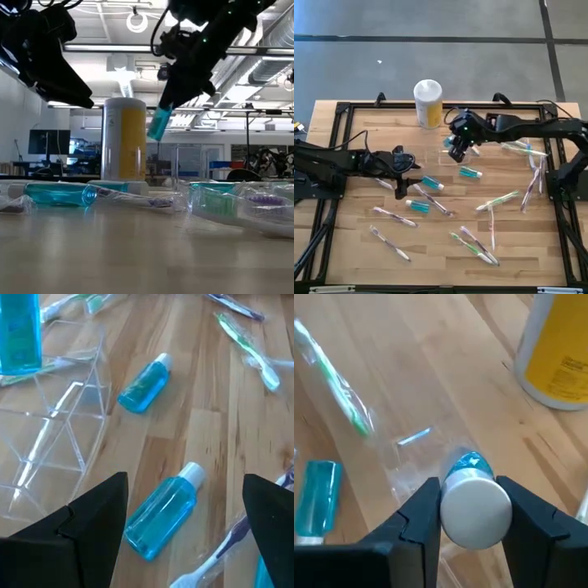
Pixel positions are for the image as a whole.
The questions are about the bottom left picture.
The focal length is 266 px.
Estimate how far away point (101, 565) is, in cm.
7.5
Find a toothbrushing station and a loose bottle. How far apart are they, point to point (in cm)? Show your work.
Toothbrushing station: pixel (33, 445), depth: about 28.1 cm
Loose bottle: pixel (162, 508), depth: about 22.9 cm
Difference in the image plane: about 14.7 cm
Depth difference = 28.1 - 22.9 = 5.2 cm
Distance = sqrt(difference in the image plane^2 + depth difference^2) = sqrt(14.7^2 + 5.2^2) = 15.6 cm
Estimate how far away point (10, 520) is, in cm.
23.4
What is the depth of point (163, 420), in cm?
30.8
